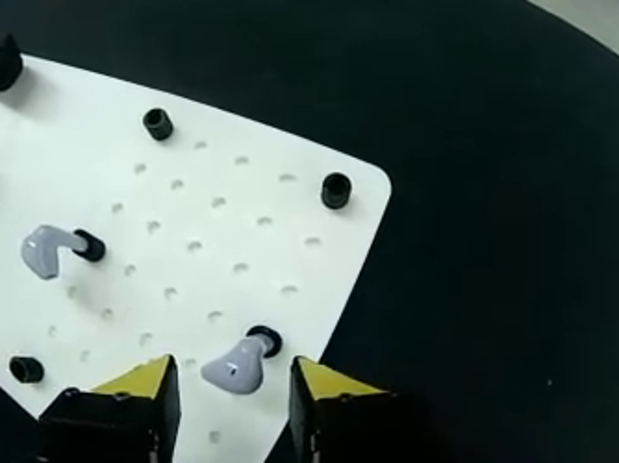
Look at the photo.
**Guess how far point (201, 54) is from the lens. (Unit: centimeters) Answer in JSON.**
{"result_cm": 18.2}

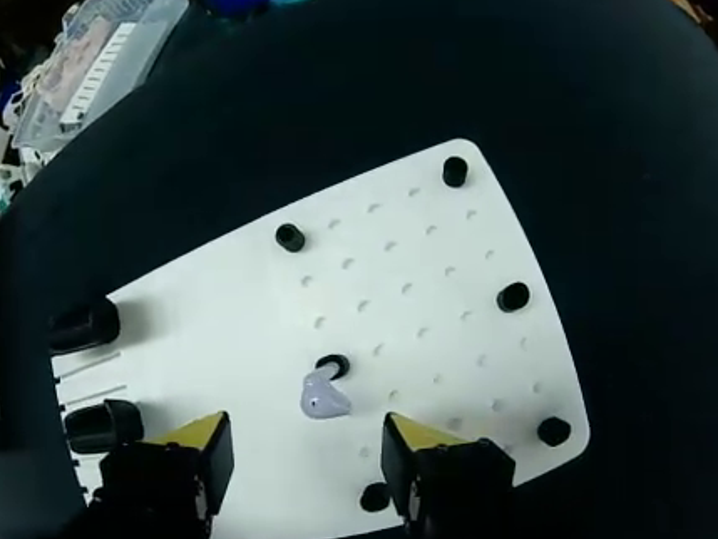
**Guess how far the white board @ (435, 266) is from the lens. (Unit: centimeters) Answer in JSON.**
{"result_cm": 15.0}

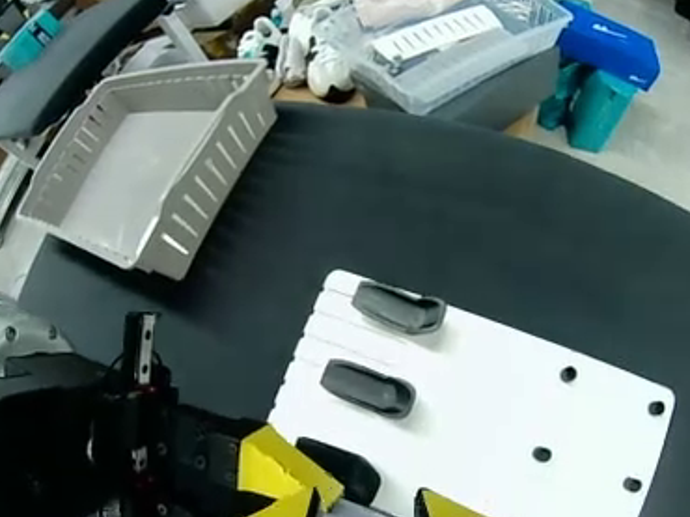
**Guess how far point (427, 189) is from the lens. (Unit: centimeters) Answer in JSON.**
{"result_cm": 34.2}

